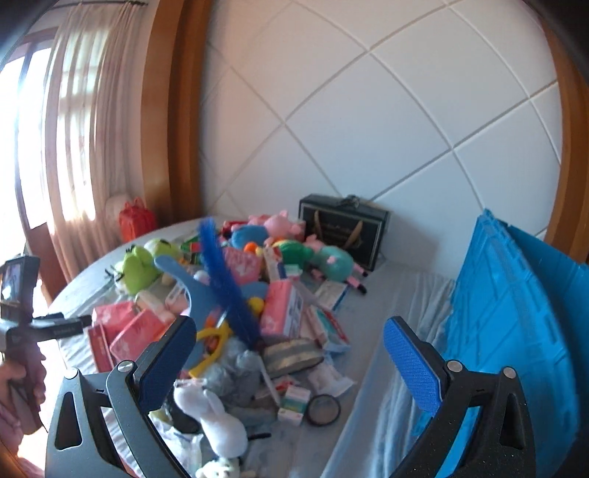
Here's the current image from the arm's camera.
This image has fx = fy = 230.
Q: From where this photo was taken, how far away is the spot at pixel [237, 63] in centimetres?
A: Approx. 69.5 cm
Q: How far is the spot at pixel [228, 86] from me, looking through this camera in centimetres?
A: Approx. 76.2 cm
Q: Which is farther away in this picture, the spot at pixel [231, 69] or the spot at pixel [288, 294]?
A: The spot at pixel [231, 69]
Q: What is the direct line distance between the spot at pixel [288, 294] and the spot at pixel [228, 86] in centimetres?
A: Approx. 90.6 cm
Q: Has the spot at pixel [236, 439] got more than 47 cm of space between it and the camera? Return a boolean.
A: False
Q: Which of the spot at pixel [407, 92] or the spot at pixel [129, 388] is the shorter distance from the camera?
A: The spot at pixel [129, 388]
